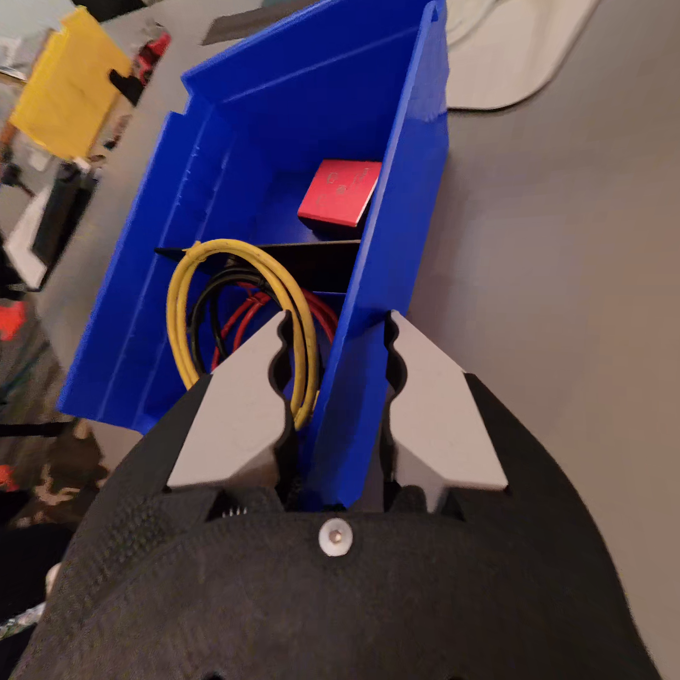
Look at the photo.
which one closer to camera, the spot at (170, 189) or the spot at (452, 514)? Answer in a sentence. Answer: The spot at (452, 514) is closest.
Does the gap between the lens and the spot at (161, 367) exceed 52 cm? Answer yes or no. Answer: no
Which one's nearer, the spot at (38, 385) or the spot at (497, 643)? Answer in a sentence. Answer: That would be the spot at (497, 643).
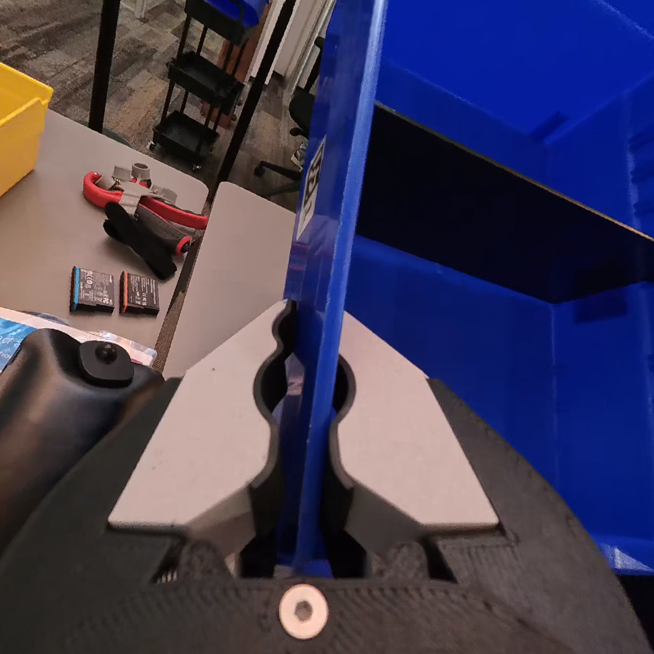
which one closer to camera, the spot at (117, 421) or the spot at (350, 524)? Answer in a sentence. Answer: The spot at (350, 524) is closest.
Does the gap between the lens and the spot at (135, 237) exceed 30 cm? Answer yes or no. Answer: yes
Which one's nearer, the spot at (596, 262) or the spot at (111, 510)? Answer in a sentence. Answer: That would be the spot at (111, 510).
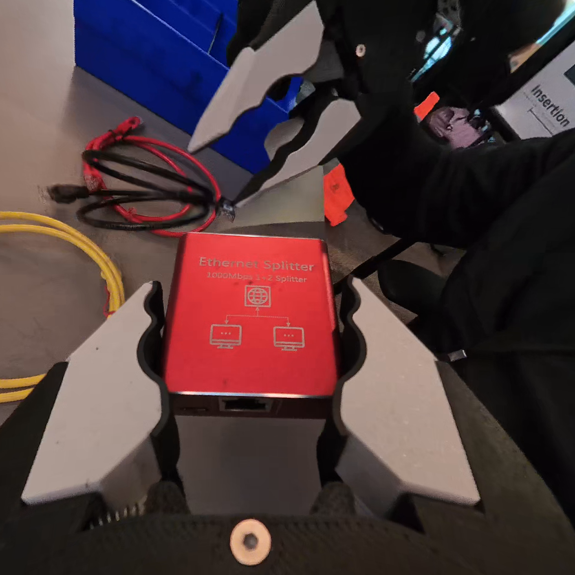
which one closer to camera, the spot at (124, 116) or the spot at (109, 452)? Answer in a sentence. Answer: The spot at (109, 452) is closest.
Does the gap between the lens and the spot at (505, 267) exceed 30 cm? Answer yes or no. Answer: yes
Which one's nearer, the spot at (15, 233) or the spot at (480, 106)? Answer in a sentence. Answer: That would be the spot at (15, 233).
